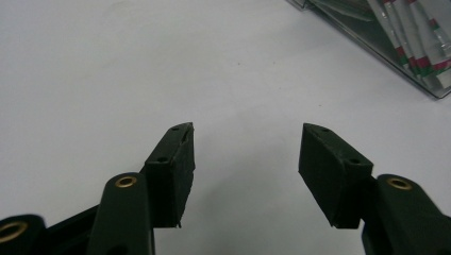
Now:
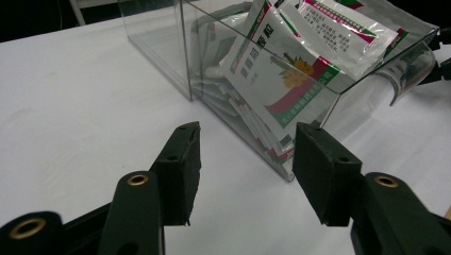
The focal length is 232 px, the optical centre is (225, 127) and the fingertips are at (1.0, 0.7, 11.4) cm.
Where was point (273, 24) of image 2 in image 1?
out of view
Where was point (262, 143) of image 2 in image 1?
[404, 53]
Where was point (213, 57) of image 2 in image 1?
out of view
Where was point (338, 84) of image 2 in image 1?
out of view
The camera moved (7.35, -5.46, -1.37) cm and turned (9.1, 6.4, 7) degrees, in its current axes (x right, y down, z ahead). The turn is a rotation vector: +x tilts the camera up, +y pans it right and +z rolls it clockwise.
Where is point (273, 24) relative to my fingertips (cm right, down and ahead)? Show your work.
Match in image 1: out of view, so can't triangulate
Depth by eye ≈ 13.8 cm
Right of the camera = (x - centre x) · depth / focal length = (273 - 225) · 13.8 / 232 = 2.9 cm
Down from the camera = (y - centre y) · depth / focal length = (24 - 127) · 13.8 / 232 = -6.1 cm
From the fingertips = (right, down, depth) - fingertips = (2.9, -6.1, 13.8) - (1.0, 0.7, 11.4) = (1.9, -6.8, 2.4) cm
Between the fingers? no
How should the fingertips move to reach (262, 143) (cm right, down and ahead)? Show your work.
Match in image 1: (404, 53)
Lens distortion: small
Without the rotation = (404, 53) rotated by (-9.1, -6.4, -7) degrees = (353, 78)
Parallax in x = 353 - 262 = 91 px
Pixels from centre = 353 - 225 = 128 px
Depth = (focal length · move right - pixels from centre · move ahead) / parallax = (232 · 7.35 - 128 · (-1.37)) / 91 = (1705.2 - (-175.36)) / 91 = 1880.56 / 91 = 20.7 cm
Right of the camera = (x - centre x) · depth / focal length = (262 - 225) · 20.7 / 232 = 3.3 cm
Down from the camera = (y - centre y) · depth / focal length = (143 - 127) · 20.7 / 232 = 1.4 cm
From the fingertips = (right, down, depth) - fingertips = (3.3, 1.4, 20.7) - (1.0, 0.7, 11.4) = (2.3, 0.7, 9.3) cm
Between the fingers? no
